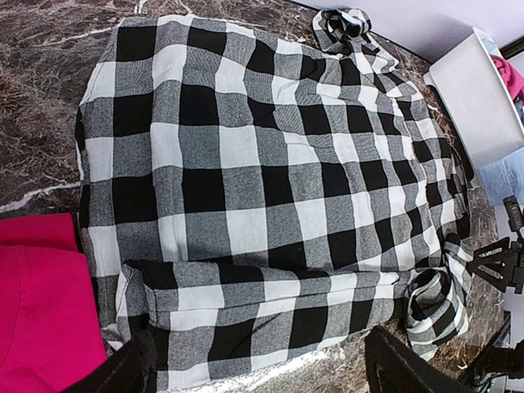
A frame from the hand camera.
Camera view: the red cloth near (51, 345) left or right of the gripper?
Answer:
left
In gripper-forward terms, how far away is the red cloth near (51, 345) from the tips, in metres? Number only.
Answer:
0.023
